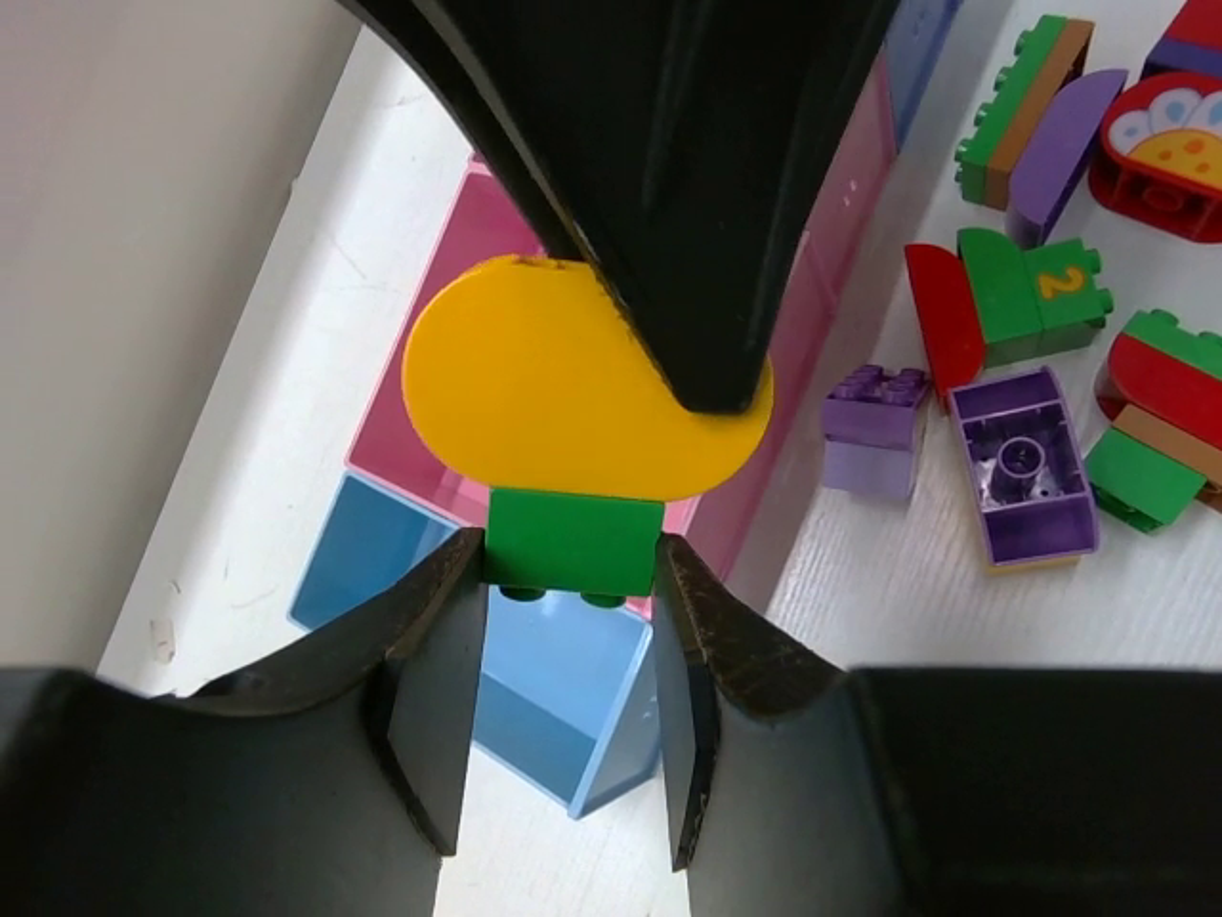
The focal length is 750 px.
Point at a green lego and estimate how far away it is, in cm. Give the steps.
Position in the image: (575, 541)
Edges: (568, 591), (577, 496)
Apparent size = sqrt((577 - 568)^2 + (591 - 496)^2) = 95 px
Actual size: about 1.8 cm
Depth = focal length * actual size / apparent size = 750 * 1.8 / 95 = 14.2 cm
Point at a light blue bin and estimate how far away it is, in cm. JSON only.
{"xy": [545, 709], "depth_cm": 35.3}
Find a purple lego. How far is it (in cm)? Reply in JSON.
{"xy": [1022, 469], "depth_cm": 24.3}
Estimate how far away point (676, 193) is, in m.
0.102
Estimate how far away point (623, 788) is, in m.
0.296
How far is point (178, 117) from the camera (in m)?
0.449
